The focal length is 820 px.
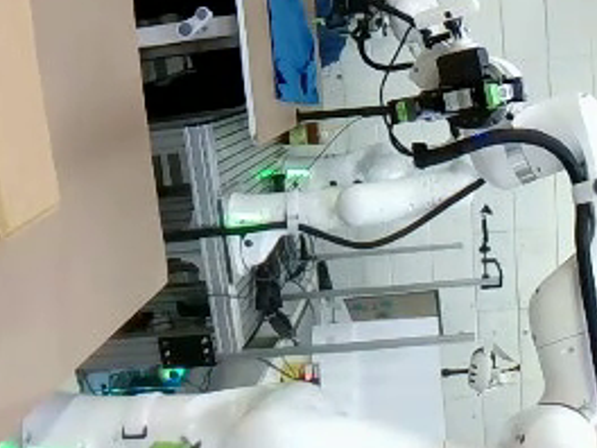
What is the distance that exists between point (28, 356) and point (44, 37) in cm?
34.9

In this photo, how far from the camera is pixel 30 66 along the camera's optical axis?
0.633 metres

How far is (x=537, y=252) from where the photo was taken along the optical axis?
11.394 feet

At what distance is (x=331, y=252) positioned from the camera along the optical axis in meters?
3.215

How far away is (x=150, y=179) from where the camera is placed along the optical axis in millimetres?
1157

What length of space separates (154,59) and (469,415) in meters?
1.943

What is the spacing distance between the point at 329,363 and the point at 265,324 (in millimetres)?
238

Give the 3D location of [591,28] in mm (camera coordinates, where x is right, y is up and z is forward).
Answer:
(1214, 834, 3230)

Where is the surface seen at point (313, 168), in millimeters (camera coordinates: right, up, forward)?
(49, 192, 2835)

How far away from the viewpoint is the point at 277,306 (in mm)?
2309

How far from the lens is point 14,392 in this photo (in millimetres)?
754

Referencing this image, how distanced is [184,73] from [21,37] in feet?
7.660

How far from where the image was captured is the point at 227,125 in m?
2.147

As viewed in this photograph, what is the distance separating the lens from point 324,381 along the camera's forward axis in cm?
218.1

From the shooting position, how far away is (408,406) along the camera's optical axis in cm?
213.0

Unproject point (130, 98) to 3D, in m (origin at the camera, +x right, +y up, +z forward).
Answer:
(-0.232, 0.173, 1.107)

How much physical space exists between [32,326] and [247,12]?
49.14 inches
